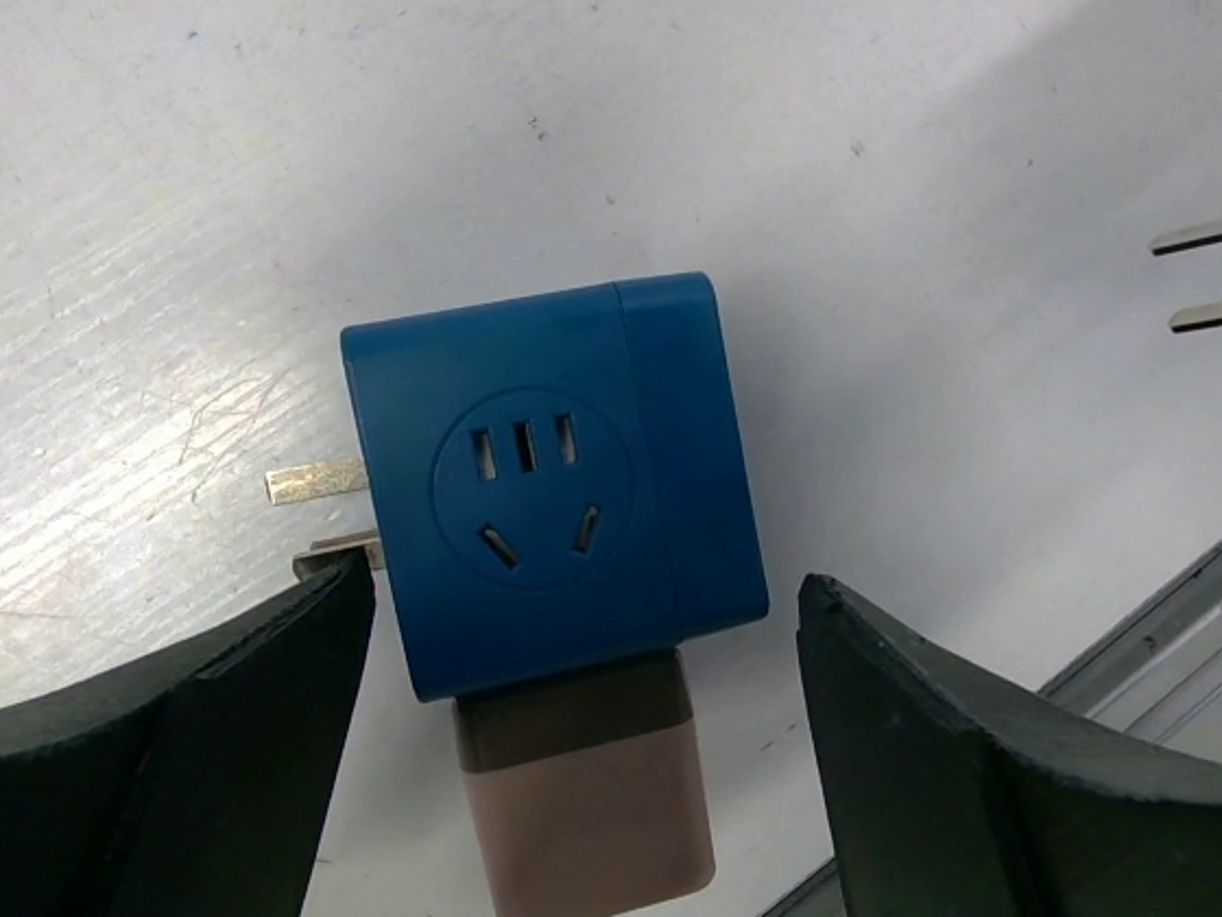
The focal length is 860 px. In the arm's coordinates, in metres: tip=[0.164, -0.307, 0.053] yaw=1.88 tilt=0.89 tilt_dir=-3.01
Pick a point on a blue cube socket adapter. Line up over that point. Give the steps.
Blue cube socket adapter: at (550, 446)
Spot straight below the gripper: (584, 587)
Error right in the picture ≈ -0.008 m
Error up in the picture ≈ 0.024 m
Picture right, in the arm's axes = (cos(yaw), sin(yaw)) = (cos(1.88), sin(1.88)) = (-0.304, 0.953)
Picture up, in the arm's axes = (-sin(yaw), cos(yaw)) = (-0.953, -0.304)
Move = error right * picture right + error up * picture up = -0.008 * (-0.304, 0.953) + 0.024 * (-0.953, -0.304) = (-0.020, -0.015) m
New position = tip + move = (0.164, -0.307) + (-0.020, -0.015) = (0.144, -0.322) m
Distance to move = sqrt((-0.020)^2 + (-0.015)^2) = 0.025 m
Lined up before the move (within 0.02 m)? 0.025 >= 0.02, so no
